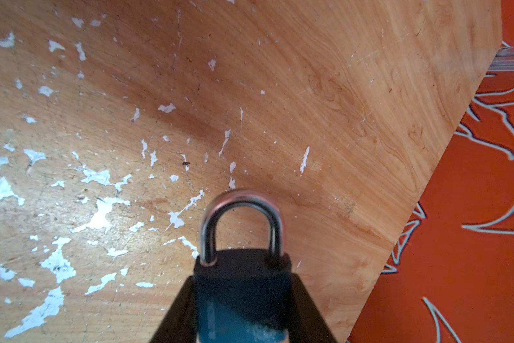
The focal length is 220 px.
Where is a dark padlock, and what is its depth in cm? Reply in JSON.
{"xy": [242, 279], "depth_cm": 7.8}
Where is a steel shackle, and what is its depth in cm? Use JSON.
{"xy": [242, 197], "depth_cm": 7.8}
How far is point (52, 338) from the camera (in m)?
0.16
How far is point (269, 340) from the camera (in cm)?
8.3
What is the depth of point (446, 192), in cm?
49.5
